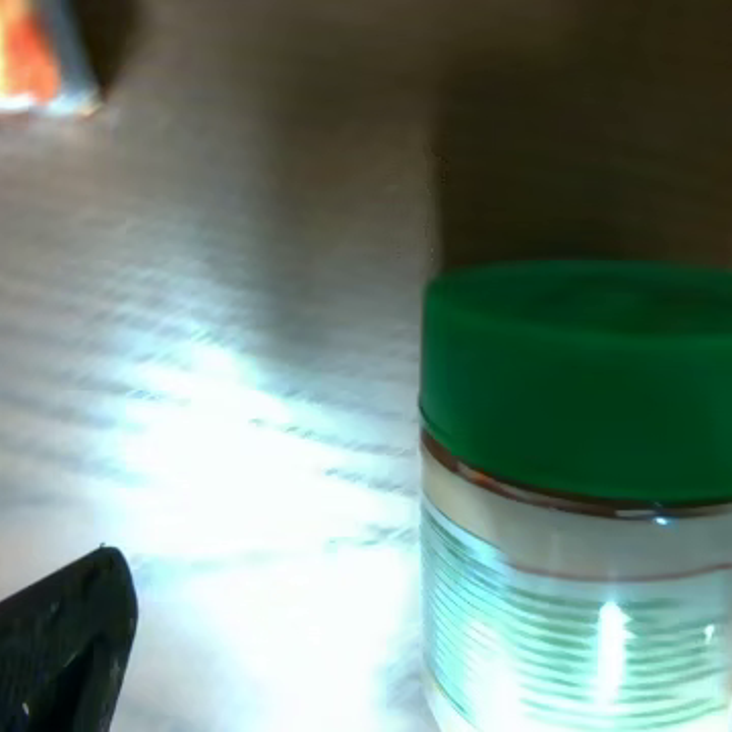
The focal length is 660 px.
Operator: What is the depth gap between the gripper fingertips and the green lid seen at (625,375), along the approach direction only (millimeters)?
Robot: Around 11 millimeters.
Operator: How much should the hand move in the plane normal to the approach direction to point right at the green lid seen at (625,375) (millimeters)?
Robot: 25 millimeters to the right, 31 millimeters up.
